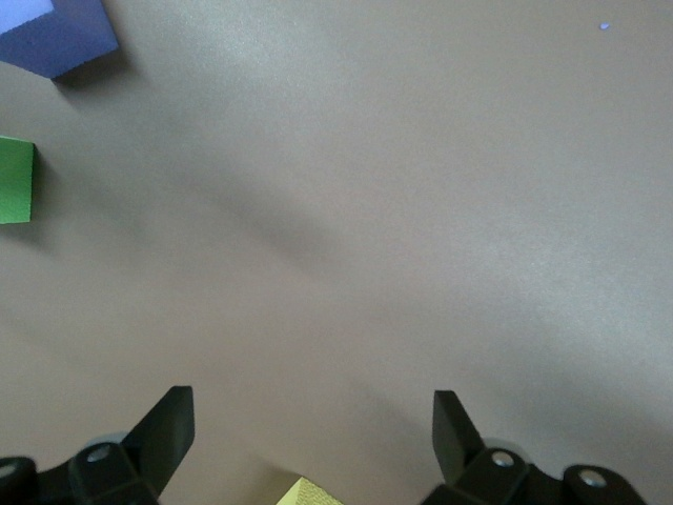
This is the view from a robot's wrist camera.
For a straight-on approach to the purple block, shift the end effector 168 mm to the left and 189 mm up.
